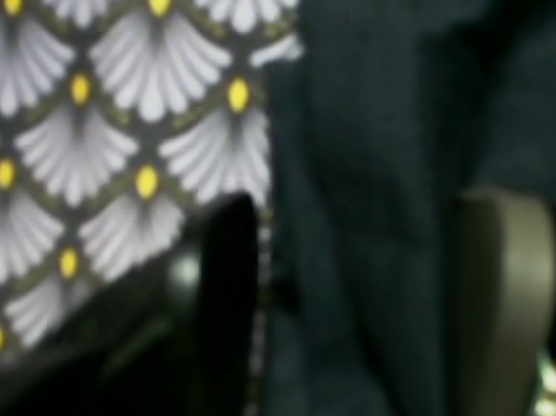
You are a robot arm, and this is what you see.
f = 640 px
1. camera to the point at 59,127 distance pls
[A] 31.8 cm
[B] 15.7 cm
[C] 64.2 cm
B
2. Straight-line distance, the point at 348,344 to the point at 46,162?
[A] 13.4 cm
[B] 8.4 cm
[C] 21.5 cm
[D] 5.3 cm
B
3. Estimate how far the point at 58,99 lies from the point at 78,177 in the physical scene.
1.8 cm
